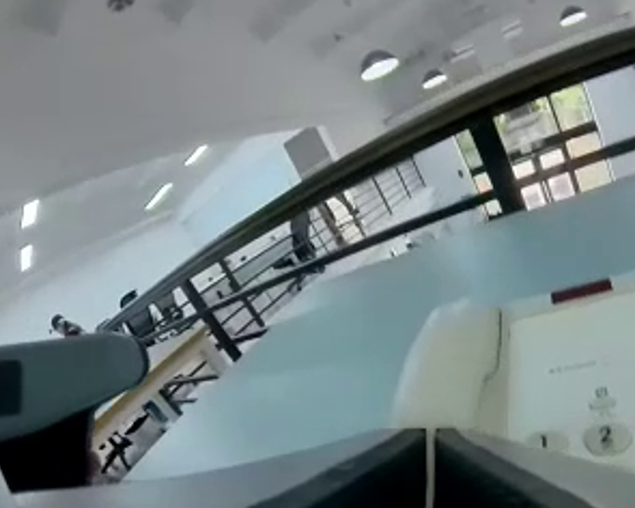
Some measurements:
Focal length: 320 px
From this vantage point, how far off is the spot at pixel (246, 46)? Roughly 4.70 m from the viewpoint.
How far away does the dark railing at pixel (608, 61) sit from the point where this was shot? Looks like 0.43 m.
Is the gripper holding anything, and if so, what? Nothing that can be seen
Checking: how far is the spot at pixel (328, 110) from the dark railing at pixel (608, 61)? Roughly 6.35 m.
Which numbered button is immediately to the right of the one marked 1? The button marked 2
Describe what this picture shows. A tilted indoor view shows dark metal railings, a pale ceiling with lights, windows at the upper right, and a white device with numbered buttons in the foreground.
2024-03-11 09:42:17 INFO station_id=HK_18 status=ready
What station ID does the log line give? HK_18
